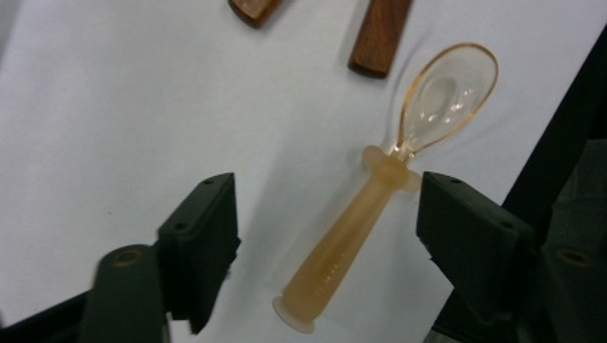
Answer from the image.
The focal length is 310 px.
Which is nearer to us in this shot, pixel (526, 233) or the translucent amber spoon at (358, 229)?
Pixel (526, 233)
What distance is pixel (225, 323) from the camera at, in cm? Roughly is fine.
About 14 cm
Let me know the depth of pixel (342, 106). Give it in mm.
About 130 mm
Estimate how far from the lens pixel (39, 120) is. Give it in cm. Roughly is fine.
About 13 cm
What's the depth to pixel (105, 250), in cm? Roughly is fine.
About 14 cm
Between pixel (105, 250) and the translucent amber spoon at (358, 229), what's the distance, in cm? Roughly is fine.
About 11 cm
